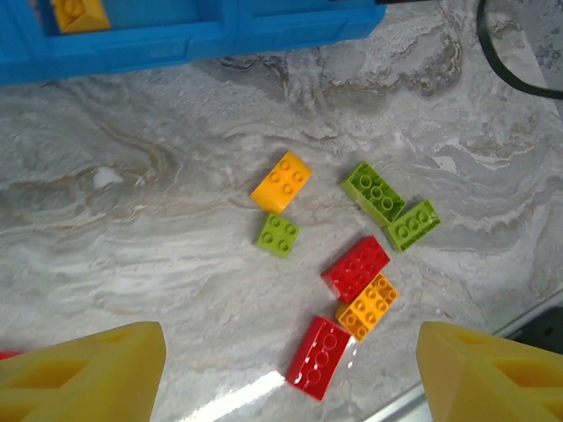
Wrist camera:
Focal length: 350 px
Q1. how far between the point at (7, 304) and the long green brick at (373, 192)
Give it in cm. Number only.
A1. 32.8

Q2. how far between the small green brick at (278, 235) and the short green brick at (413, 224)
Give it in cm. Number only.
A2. 15.6

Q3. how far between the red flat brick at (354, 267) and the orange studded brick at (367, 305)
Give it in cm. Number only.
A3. 3.8

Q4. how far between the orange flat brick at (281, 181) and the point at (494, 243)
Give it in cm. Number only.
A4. 28.0

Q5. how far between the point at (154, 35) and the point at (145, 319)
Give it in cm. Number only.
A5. 22.7

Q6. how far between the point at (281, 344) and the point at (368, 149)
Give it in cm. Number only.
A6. 22.0

